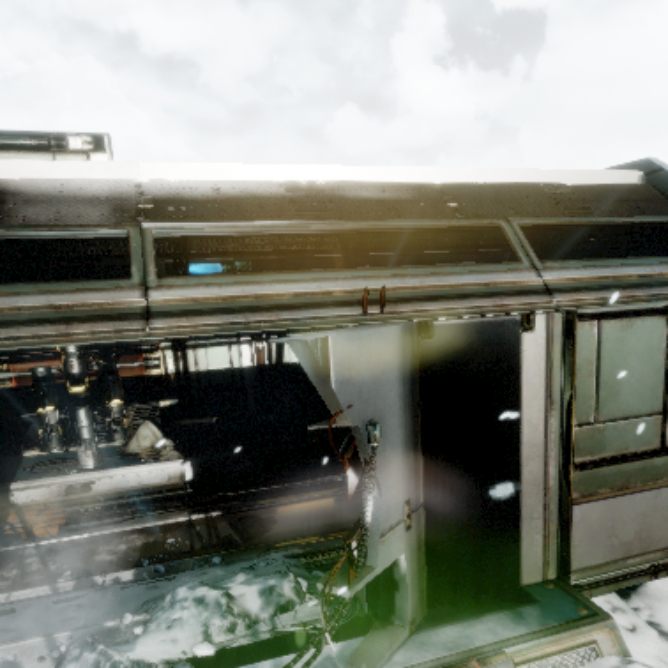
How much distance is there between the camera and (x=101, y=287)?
15.2ft

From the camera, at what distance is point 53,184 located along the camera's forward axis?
6.49 m

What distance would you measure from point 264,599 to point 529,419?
3.06 m

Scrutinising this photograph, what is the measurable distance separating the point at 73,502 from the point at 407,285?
7.75 metres

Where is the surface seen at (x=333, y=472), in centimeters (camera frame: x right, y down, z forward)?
(1, 269, 1060)

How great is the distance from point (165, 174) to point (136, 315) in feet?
10.2

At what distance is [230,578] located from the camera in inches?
234

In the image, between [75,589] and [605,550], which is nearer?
[605,550]

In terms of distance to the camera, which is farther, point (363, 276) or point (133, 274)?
point (363, 276)

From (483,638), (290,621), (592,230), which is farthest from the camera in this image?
(592,230)

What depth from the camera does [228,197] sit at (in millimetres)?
6733

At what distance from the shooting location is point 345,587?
12.7ft

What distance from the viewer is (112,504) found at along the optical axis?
974cm

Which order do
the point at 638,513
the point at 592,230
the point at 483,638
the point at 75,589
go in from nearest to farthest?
the point at 483,638, the point at 638,513, the point at 75,589, the point at 592,230

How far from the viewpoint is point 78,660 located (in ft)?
14.7

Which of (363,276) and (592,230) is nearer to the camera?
(363,276)

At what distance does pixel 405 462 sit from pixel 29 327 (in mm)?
2972

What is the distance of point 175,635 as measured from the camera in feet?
15.7

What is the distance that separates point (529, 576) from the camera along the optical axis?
523cm

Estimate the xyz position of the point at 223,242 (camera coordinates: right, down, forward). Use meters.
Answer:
(-1.73, -1.39, 9.53)

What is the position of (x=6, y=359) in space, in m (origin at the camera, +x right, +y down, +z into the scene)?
(-6.41, 0.59, 11.69)

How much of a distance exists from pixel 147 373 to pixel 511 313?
917 centimetres

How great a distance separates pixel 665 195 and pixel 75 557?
991 cm
